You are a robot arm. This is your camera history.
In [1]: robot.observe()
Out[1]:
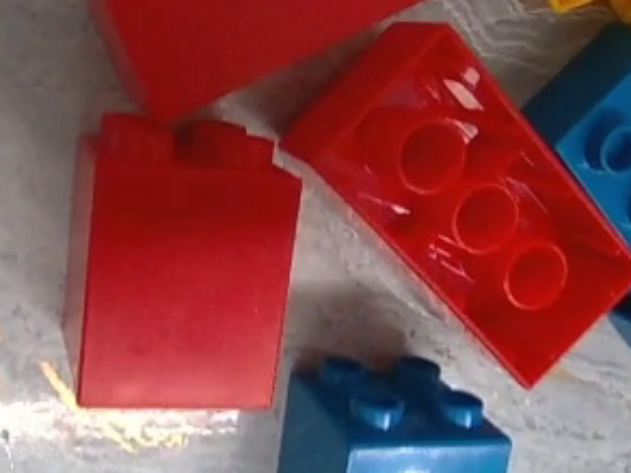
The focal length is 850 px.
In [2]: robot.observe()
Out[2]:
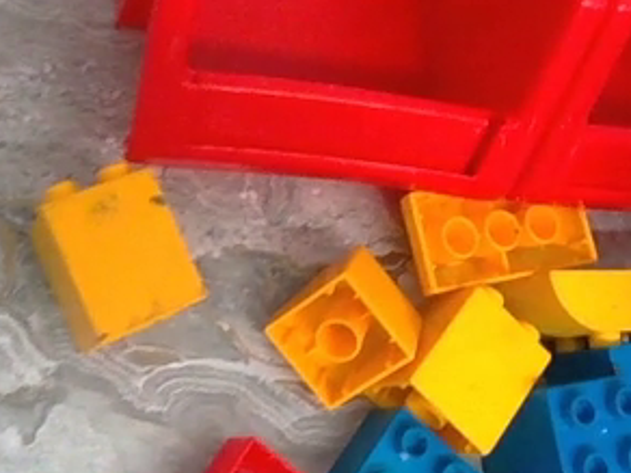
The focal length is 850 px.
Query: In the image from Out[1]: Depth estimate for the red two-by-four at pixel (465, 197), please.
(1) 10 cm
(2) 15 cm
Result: (2)
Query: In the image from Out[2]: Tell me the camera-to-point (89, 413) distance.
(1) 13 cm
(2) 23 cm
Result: (2)
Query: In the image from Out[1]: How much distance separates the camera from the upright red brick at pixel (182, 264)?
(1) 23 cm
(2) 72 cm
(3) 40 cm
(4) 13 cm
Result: (4)
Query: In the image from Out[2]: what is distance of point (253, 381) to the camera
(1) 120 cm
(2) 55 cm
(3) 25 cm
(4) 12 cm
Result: (3)
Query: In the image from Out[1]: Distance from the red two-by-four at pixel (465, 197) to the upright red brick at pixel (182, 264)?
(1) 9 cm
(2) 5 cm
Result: (2)
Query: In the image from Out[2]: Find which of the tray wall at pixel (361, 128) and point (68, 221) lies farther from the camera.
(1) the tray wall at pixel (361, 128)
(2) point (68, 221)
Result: (1)
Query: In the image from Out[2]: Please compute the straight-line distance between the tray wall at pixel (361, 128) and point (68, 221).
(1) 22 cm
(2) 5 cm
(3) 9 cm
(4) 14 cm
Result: (3)
